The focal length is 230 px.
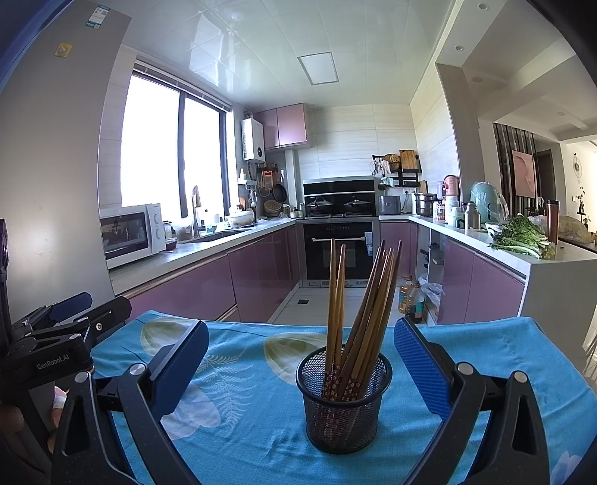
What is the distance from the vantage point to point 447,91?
1.232m

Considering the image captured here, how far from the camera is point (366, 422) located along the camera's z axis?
0.539 feet

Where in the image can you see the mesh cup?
(344, 406)

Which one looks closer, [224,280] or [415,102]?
[224,280]

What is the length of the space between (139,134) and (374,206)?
2489 millimetres

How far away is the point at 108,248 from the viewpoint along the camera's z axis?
68.3 centimetres

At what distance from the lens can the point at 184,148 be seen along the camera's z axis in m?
1.721

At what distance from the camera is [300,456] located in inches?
6.82

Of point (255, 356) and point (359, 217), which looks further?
point (359, 217)

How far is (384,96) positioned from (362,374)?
3.124 metres

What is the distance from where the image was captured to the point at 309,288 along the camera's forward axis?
104.27 inches

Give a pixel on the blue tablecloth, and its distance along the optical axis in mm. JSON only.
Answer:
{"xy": [253, 422], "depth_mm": 220}

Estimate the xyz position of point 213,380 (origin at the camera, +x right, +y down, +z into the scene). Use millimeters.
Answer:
(-127, 184, 295)

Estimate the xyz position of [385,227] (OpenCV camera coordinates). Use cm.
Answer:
(92.4, -32.5, 229.2)

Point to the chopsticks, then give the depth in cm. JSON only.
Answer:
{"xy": [358, 316], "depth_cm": 22.0}

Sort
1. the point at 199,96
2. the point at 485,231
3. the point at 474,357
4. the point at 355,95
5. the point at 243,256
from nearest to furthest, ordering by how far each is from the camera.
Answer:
the point at 474,357 → the point at 485,231 → the point at 243,256 → the point at 199,96 → the point at 355,95

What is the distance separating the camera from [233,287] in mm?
1273

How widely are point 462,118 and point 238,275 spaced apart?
2.139 m

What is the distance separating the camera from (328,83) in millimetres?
1951

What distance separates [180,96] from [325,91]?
1.623 metres
